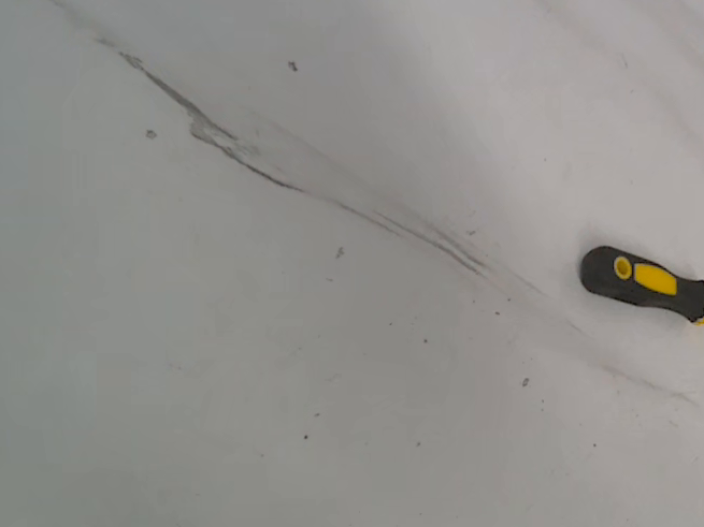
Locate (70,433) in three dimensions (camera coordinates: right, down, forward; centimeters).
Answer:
(-6.1, 3.7, 18.5)

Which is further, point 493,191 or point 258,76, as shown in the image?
point 493,191

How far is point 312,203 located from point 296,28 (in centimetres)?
5.2

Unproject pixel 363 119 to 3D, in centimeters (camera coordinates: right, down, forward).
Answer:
(0.7, -4.2, 23.6)

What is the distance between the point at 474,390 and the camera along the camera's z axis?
0.225m

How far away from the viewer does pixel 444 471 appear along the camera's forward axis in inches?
8.42

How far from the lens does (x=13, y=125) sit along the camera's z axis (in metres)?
0.199

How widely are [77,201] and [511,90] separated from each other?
0.476ft

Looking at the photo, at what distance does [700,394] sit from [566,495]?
78 mm

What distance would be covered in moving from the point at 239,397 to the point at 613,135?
0.174 m

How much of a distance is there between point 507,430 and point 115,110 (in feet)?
0.454

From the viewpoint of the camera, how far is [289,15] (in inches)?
9.30

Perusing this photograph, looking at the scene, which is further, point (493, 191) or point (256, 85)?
point (493, 191)

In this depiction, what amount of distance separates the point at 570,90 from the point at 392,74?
7.6 cm

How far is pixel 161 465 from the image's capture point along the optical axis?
0.189 meters

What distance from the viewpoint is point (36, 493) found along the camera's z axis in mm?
179

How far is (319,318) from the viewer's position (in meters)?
0.213

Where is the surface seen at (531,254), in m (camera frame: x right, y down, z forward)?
(0.064, -0.003, 0.247)

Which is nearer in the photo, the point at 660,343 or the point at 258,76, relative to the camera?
the point at 258,76

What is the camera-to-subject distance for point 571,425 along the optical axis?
0.234 meters

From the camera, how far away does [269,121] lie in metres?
0.224
